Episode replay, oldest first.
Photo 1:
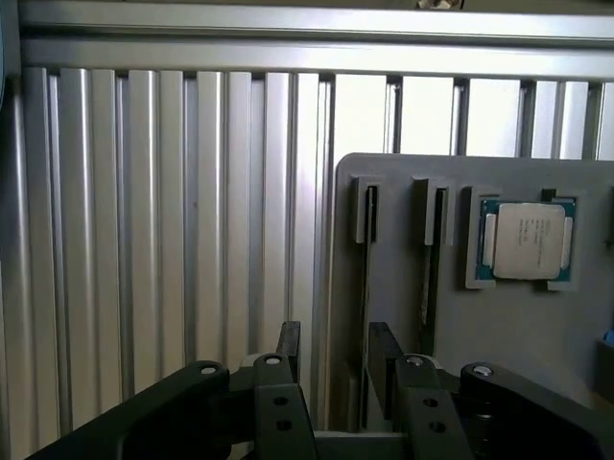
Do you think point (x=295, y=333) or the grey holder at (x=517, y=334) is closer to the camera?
Point (x=295, y=333).
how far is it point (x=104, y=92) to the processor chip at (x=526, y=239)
10.2in.
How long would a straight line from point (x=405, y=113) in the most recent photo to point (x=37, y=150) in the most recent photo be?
8.8in.
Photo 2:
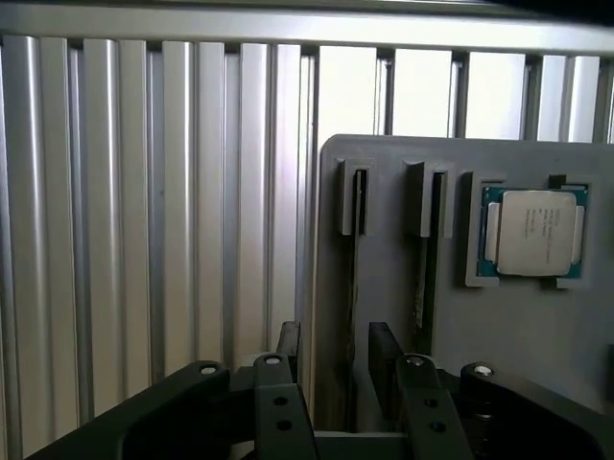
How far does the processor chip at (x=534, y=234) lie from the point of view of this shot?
7.3in.
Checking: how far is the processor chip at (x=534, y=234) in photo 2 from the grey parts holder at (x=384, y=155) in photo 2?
3.3in.
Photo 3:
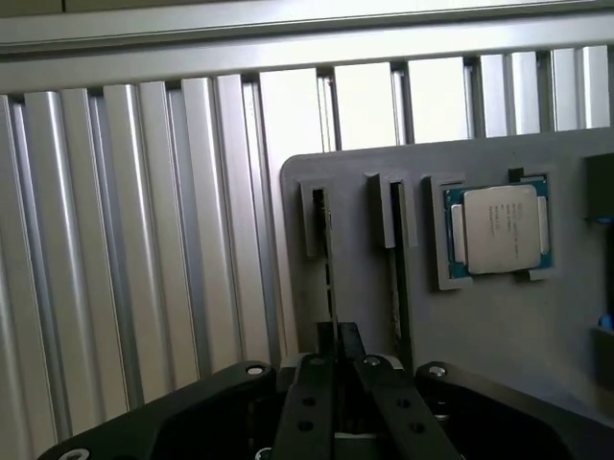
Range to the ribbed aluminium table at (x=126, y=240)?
7.8in.
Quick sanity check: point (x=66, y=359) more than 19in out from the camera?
No.
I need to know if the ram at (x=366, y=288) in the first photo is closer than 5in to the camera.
No.
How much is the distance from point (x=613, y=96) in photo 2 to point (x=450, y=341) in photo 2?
6.3in.
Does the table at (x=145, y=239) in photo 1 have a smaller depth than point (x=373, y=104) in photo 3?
No.
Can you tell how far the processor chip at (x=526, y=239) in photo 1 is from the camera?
8.2in.
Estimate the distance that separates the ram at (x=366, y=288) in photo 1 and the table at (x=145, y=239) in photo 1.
5.4in.
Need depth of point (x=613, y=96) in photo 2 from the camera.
8.0in.
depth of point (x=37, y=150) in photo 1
8.9in.
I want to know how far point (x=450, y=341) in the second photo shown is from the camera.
8.0in.
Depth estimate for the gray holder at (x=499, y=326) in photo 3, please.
7.9in.
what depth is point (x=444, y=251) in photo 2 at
7.8in.
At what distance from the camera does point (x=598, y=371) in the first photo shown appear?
8.9in.
